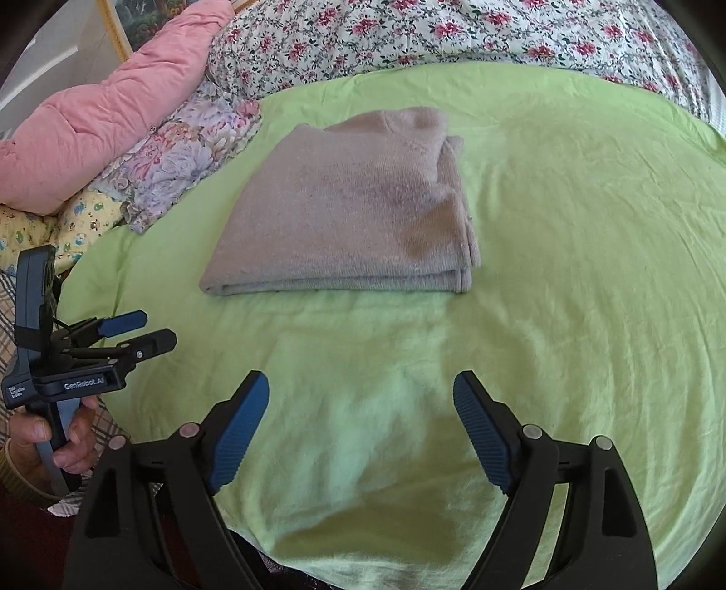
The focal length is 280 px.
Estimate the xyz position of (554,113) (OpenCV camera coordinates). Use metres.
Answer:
(0.317, -0.299, 0.291)

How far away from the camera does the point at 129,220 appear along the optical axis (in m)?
0.493

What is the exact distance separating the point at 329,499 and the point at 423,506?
50 mm

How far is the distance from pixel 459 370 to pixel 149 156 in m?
0.750

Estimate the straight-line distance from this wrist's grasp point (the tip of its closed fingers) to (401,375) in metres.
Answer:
0.031

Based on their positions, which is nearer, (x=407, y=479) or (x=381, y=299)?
(x=407, y=479)

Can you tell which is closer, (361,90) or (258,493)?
(258,493)

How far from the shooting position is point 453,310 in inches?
6.62

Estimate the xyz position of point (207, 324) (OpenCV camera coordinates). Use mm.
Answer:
(-138, 24, 226)

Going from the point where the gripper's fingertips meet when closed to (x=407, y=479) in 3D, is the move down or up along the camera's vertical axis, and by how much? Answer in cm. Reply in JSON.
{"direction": "down", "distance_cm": 5.2}

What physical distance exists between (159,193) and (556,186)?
738 millimetres

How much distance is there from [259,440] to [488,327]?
6.11 inches

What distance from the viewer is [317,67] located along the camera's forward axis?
0.492 metres

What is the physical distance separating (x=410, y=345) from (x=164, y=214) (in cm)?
62.1

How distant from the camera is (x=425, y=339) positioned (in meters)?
0.161

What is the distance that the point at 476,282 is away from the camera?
0.174m

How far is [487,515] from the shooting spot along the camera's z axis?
87mm

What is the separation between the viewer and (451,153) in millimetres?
233

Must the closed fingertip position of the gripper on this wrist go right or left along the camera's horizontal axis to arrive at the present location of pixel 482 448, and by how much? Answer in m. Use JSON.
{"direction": "right", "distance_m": 0.040}

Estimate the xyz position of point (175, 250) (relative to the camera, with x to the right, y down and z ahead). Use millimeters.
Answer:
(-287, -75, 364)

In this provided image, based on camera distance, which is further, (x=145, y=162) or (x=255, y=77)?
(x=255, y=77)

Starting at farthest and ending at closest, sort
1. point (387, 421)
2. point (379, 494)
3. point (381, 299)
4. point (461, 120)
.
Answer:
point (461, 120) > point (381, 299) > point (387, 421) > point (379, 494)

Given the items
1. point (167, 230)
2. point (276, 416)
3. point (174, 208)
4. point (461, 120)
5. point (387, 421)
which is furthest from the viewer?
point (174, 208)

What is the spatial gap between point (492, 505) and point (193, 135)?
824mm

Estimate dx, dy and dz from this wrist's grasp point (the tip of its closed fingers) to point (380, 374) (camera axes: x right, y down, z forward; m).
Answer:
(0.011, 0.007, 0.025)

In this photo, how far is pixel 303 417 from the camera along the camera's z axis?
0.499 ft

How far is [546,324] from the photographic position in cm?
13.1
